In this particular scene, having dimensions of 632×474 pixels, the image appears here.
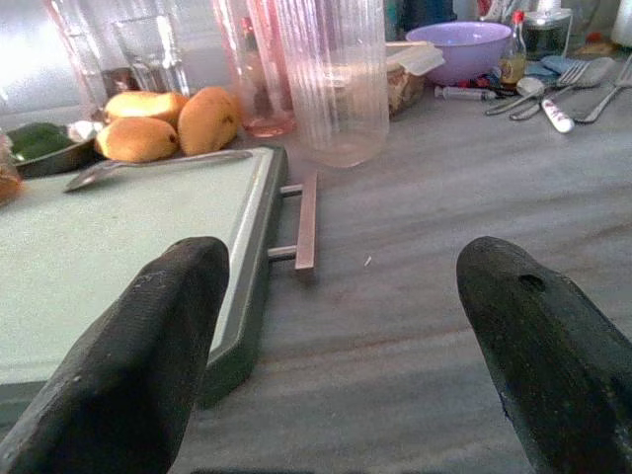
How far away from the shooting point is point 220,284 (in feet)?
0.317

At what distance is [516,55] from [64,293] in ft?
1.740

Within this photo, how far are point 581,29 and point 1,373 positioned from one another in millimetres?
809

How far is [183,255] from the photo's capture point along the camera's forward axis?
8.3 cm

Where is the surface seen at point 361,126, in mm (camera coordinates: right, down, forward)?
(38, -99, 366)

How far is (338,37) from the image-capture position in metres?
0.318

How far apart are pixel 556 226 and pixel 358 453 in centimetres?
18.8

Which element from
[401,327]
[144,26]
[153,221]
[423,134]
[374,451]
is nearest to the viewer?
[374,451]

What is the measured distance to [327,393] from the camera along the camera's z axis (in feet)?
0.576

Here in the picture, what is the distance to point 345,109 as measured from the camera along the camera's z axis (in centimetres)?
35.2

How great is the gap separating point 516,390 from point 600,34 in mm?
771

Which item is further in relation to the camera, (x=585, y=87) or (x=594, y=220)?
(x=585, y=87)

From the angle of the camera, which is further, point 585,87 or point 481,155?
point 585,87

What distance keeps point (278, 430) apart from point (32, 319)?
0.501ft

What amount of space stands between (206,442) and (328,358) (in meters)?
0.063

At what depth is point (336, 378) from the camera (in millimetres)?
181

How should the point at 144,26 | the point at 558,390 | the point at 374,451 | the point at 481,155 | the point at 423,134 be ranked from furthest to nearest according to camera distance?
the point at 144,26 → the point at 423,134 → the point at 481,155 → the point at 374,451 → the point at 558,390

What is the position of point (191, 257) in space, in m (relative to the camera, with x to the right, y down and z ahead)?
(-0.027, 0.004, 0.083)

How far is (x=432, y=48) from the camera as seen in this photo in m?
0.461

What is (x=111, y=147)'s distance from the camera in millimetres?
432

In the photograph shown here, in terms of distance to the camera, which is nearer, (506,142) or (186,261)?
(186,261)

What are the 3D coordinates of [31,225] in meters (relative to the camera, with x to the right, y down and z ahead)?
(-0.233, -0.008, 0.321)

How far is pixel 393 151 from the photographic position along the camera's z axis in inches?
15.28
